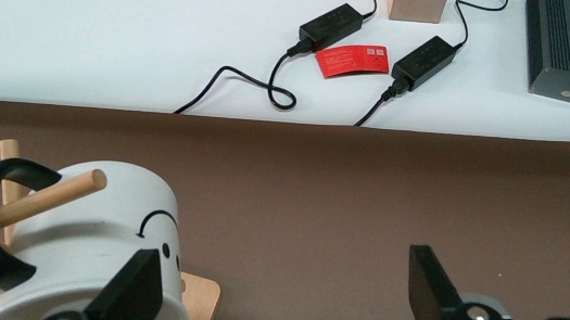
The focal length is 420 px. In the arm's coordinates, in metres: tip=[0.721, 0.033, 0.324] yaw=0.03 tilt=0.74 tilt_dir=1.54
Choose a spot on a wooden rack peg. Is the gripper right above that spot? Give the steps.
Wooden rack peg: pixel (49, 204)
Spot straight below the gripper: below the picture
Error right in the picture ≈ -0.103 m
Error up in the picture ≈ 0.024 m
Picture right, in the arm's axes = (cos(yaw), sin(yaw)) = (cos(0.03), sin(0.03)) = (1.000, 0.030)
Picture up, in the arm's axes = (-sin(yaw), cos(yaw)) = (-0.030, 1.000)
Move = error right * picture right + error up * picture up = -0.103 * (1.000, 0.030) + 0.024 * (-0.030, 1.000) = (-0.104, 0.021) m
New position = tip + move = (0.721, 0.033) + (-0.104, 0.021) = (0.617, 0.054) m
Length of the move = sqrt((-0.104)^2 + 0.021^2) = 0.106 m
Lined up (within 0.02 m)? 0.106 >= 0.02, so no
